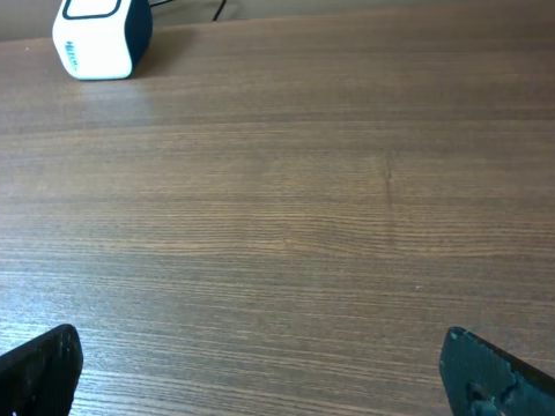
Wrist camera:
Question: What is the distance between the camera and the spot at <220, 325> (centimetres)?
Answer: Looks like 23.1 centimetres.

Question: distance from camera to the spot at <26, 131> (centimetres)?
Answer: Roughly 38.7 centimetres from the viewpoint.

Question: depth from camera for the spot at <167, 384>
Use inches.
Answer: The depth is 8.3 inches.

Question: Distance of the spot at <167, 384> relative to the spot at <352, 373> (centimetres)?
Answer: It comes to 10.5 centimetres.

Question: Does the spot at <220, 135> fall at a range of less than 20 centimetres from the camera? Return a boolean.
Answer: False

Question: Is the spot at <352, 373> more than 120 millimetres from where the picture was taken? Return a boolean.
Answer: True

